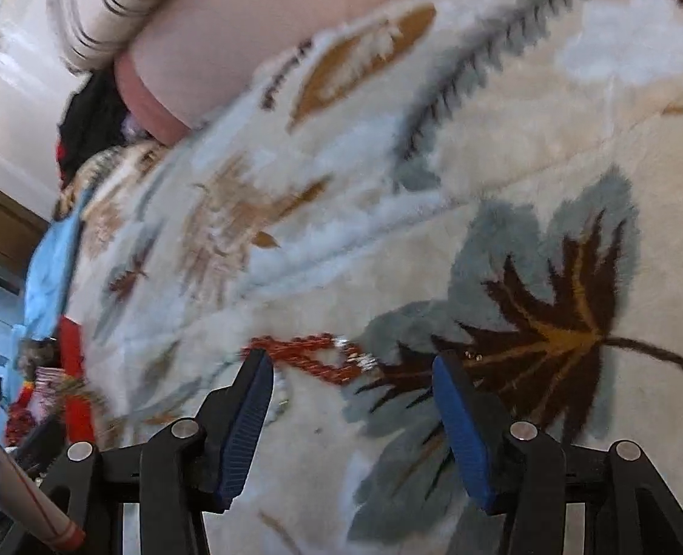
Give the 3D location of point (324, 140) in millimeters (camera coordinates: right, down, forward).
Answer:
(-12, -95, 246)

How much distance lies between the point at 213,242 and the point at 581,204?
250mm

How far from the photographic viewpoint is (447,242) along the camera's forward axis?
0.16 meters

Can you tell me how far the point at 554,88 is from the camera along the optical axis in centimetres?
15.2

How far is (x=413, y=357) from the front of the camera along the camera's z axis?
15.0cm

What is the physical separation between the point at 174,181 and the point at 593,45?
42.8 centimetres

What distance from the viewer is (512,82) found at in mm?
171

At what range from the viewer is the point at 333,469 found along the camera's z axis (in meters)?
0.15

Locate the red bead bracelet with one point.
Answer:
(321, 358)

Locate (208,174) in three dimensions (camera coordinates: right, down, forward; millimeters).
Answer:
(-132, -100, 343)

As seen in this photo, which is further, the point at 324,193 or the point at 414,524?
the point at 324,193

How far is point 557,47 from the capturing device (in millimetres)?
158

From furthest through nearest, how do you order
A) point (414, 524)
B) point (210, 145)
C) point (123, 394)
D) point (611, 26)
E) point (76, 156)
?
1. point (76, 156)
2. point (210, 145)
3. point (123, 394)
4. point (611, 26)
5. point (414, 524)

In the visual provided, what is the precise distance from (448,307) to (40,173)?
4.705 feet

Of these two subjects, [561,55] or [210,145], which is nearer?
[561,55]

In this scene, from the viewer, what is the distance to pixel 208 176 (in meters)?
0.34

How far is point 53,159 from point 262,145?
1122 millimetres

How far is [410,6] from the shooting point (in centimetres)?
28.2
